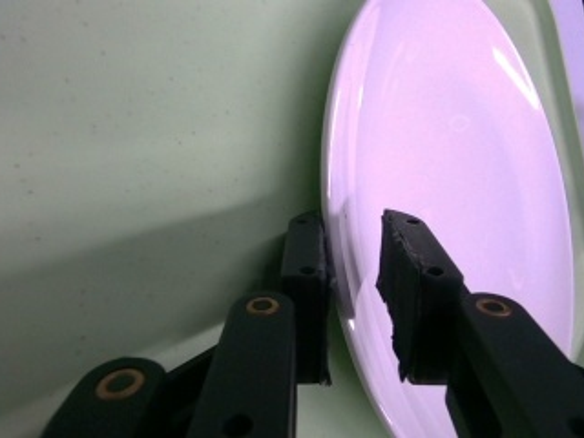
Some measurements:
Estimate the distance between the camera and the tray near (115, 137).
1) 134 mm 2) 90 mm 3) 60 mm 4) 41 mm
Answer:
2)
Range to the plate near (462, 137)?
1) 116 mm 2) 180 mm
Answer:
2)
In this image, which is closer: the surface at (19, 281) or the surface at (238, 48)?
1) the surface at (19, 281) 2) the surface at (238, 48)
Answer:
1)
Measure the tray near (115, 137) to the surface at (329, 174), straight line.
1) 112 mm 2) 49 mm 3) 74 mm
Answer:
2)
